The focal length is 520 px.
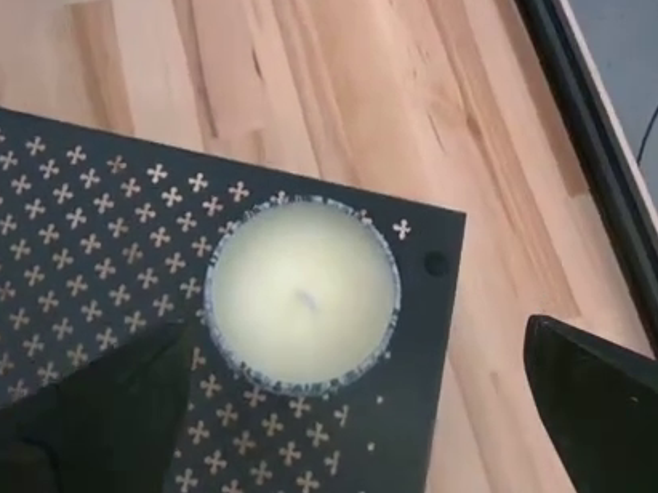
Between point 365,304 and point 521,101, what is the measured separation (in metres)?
0.280

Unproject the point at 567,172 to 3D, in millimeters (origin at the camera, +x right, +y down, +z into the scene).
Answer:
(166, -52, 365)

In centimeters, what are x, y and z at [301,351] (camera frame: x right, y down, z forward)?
(-0.8, 3.1, 15.3)

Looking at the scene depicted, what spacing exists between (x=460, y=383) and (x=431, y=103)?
192 millimetres

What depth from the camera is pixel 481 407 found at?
32.0cm

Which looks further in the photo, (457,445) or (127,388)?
(457,445)

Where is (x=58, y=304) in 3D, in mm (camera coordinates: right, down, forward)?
(-97, 21, 183)

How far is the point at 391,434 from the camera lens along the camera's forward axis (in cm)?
18.1

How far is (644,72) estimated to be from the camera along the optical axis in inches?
55.06

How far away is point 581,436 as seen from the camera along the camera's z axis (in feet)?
0.295

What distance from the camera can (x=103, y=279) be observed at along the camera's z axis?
7.35 inches

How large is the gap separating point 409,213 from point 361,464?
9.3 centimetres

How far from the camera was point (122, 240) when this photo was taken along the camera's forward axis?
0.191 metres

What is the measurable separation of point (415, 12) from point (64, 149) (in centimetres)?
28.7

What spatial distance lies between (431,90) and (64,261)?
0.277 meters

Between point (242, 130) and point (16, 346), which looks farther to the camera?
point (242, 130)

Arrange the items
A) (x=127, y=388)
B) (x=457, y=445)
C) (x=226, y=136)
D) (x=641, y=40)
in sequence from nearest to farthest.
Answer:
(x=127, y=388)
(x=457, y=445)
(x=226, y=136)
(x=641, y=40)

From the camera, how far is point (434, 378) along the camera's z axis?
0.614 feet

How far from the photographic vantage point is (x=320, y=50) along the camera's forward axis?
0.373 metres

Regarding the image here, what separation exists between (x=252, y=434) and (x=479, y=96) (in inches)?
11.54

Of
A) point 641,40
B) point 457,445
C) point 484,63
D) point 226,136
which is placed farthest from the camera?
point 641,40

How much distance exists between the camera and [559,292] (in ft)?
1.124

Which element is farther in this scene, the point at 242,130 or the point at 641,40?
the point at 641,40
